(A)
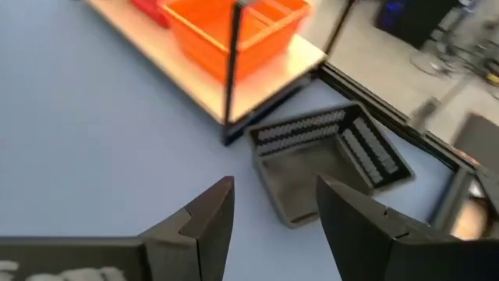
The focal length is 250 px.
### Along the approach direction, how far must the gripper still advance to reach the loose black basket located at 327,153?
About 20.2 cm.

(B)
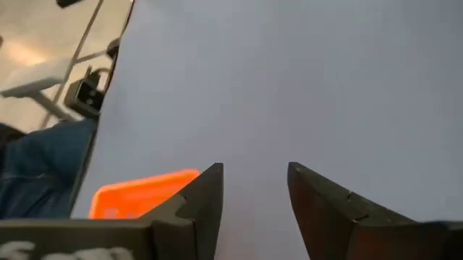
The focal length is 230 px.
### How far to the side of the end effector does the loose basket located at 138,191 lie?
Left by 11.1 cm.

